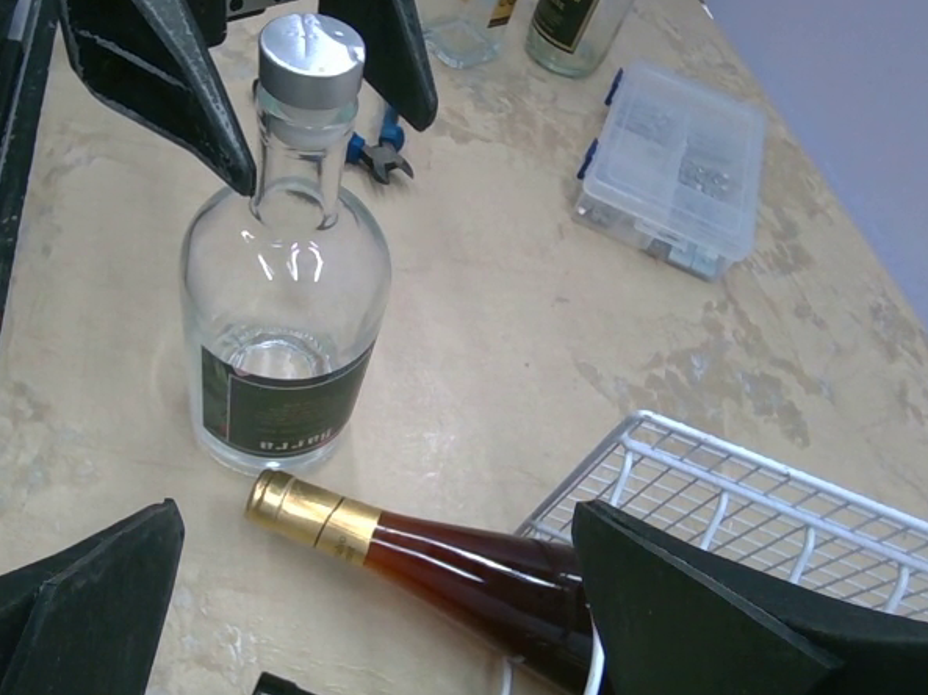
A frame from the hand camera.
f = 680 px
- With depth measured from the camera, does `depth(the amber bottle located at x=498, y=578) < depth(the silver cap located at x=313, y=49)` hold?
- no
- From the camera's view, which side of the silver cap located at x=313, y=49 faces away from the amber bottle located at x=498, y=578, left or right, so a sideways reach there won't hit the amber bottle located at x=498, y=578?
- left
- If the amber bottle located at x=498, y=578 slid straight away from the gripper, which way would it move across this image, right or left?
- right
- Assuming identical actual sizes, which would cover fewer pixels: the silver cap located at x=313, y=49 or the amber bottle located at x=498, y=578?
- the amber bottle
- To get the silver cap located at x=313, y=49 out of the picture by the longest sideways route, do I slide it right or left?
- right
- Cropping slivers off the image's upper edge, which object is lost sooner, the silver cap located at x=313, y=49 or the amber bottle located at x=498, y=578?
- the silver cap
